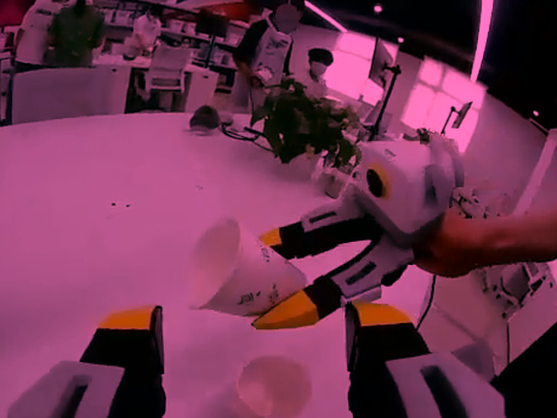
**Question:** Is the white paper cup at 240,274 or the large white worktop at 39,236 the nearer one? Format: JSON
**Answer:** {"estimate": "white paper cup"}

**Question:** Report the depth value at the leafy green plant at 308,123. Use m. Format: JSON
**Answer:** {"estimate_m": 0.74}

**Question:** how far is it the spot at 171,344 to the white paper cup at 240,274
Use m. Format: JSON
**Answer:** {"estimate_m": 0.24}

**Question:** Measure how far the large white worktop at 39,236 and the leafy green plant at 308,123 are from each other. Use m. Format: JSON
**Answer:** {"estimate_m": 0.74}

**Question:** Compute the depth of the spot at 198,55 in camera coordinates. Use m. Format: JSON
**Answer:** {"estimate_m": 3.77}

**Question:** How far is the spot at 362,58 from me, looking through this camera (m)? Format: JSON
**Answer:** {"estimate_m": 4.92}

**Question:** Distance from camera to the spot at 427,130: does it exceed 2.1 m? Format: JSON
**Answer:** {"estimate": true}

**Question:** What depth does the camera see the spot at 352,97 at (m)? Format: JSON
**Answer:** {"estimate_m": 5.27}

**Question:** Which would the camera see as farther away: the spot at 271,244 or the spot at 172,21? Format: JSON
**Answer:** {"estimate": "spot at 172,21"}

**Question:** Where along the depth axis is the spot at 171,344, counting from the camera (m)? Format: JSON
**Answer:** {"estimate_m": 0.30}

